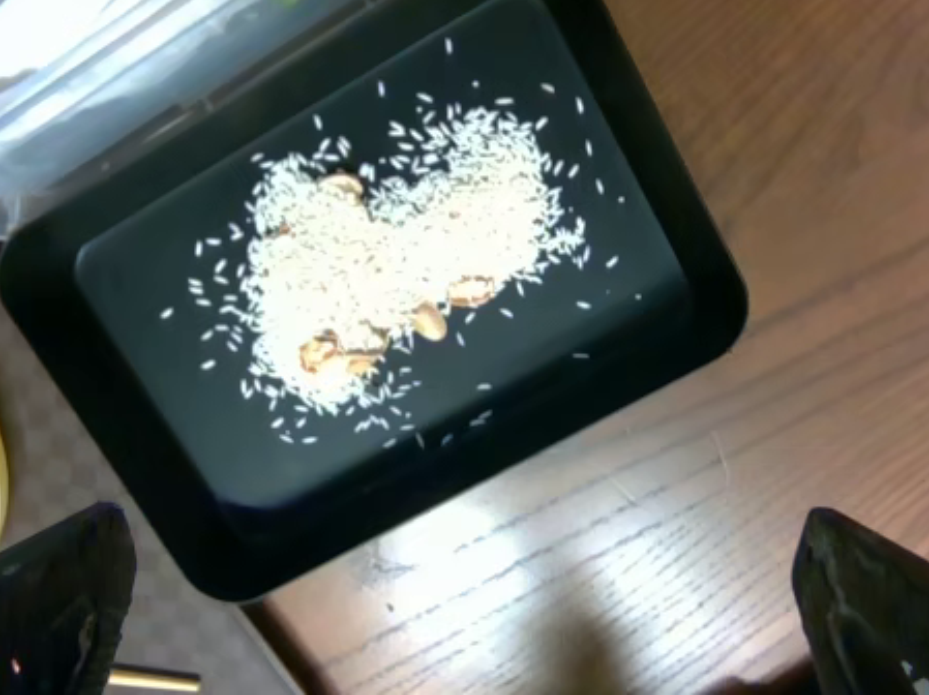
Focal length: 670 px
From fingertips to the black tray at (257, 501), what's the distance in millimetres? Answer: Approximately 261 millimetres
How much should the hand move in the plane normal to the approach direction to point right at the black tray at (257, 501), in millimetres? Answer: Left by 99 millimetres; down by 148 millimetres
